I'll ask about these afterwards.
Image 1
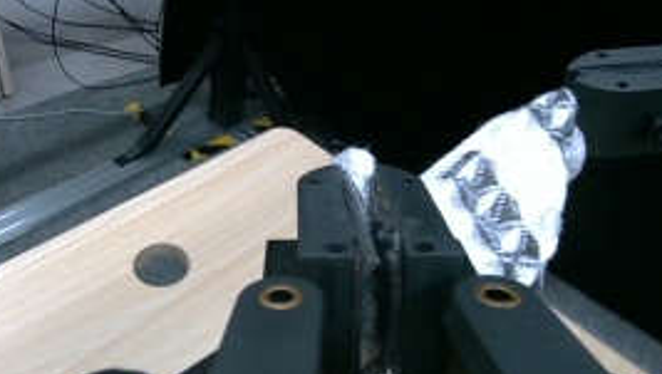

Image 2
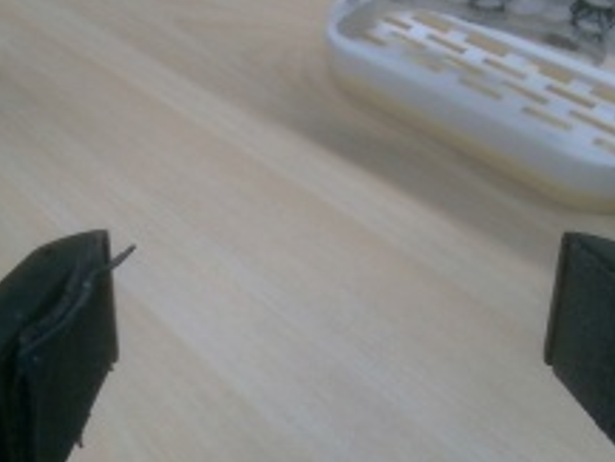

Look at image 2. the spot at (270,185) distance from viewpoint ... 0.9 ft.
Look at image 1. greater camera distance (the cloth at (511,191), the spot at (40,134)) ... The spot at (40,134).
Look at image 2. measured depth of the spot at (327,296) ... 0.7 ft.
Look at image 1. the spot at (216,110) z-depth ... 5.2 ft.
